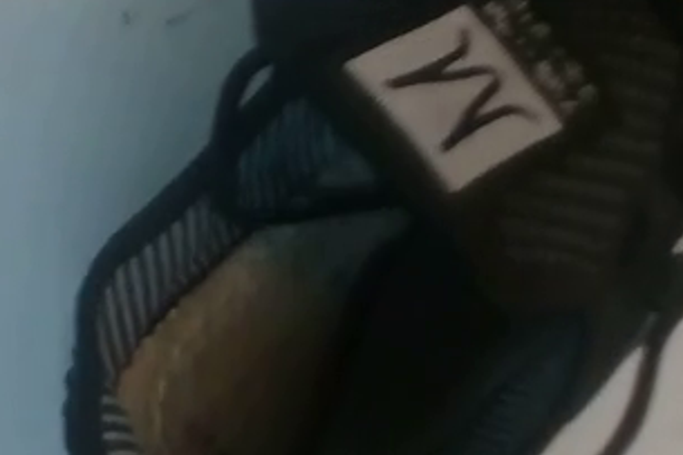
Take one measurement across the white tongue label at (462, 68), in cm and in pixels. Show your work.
True span ≈ 2.6 cm
Opposite edges: (434, 21), (516, 157)
Span in the image = √((516 - 434)² + (157 - 21)²) = 159 px
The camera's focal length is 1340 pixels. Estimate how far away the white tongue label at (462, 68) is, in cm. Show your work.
Distance from the camera = focal length × true span / span in the image = 1340 × 2.6 / 159 = 21.9 cm
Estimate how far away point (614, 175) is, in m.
0.227
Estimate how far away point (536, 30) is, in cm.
22.7
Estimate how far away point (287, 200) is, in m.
0.274
